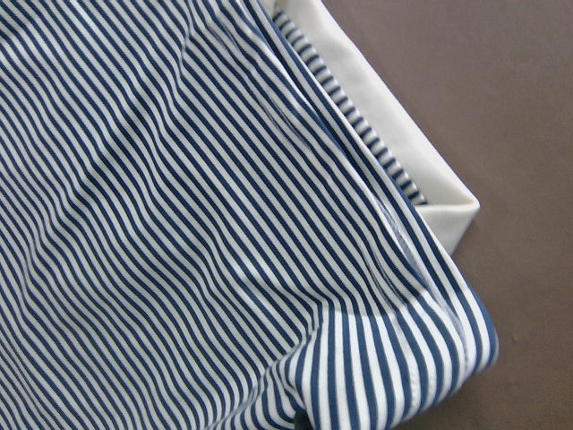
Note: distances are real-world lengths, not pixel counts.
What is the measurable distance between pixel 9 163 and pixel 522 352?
0.319 meters

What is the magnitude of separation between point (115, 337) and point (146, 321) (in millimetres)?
23

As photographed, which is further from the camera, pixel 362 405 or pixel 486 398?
pixel 486 398

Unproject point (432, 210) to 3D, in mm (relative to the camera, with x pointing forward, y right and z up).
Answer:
(211, 74, 2)

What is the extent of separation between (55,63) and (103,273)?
0.429 feet

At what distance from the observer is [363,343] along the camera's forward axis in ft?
0.570

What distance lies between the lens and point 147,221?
237 millimetres

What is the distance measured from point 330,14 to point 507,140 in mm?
113

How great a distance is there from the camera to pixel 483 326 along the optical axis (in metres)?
0.181

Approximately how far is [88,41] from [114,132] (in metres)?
0.057

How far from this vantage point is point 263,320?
0.719 feet

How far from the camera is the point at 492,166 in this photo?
0.212 metres

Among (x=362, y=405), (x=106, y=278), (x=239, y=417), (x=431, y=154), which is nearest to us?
(x=362, y=405)

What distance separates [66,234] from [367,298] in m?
0.181

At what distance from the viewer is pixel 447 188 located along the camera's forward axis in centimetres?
21.2

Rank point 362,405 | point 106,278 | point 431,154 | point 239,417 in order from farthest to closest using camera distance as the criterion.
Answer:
1. point 106,278
2. point 431,154
3. point 239,417
4. point 362,405

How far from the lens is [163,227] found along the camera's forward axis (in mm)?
235

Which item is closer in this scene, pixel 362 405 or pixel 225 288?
pixel 362 405

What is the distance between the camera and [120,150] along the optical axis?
244 millimetres

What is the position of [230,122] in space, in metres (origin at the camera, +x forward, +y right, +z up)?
(0.222, -0.031, 0.049)

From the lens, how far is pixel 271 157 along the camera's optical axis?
21.8 cm

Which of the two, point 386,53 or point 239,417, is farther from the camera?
point 386,53

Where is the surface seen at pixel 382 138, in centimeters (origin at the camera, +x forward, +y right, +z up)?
(21.3, 4.9, 3.9)
